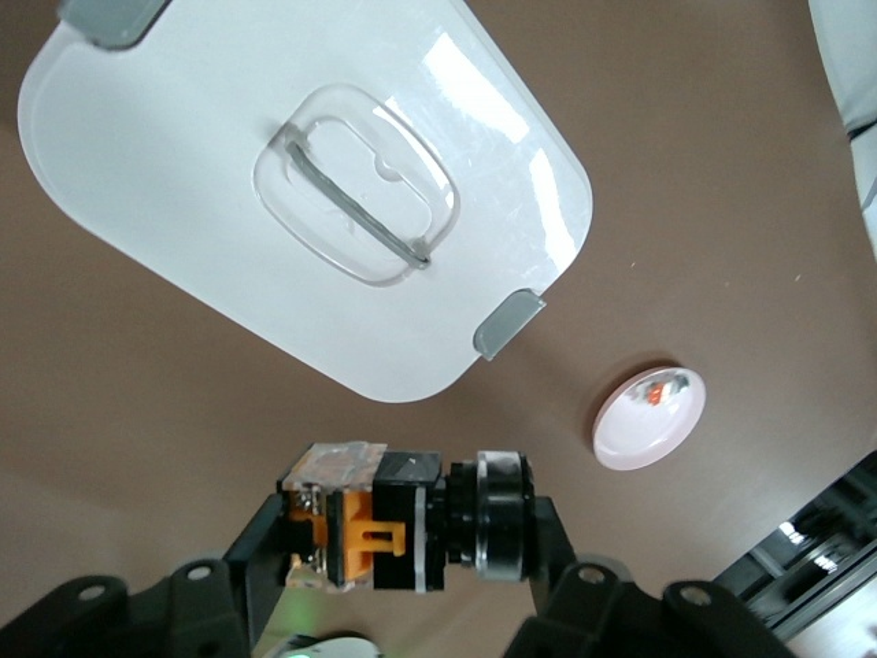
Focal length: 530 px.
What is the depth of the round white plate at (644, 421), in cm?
75.3
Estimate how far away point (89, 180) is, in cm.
28.1
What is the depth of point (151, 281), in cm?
46.5
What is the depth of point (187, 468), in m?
0.57
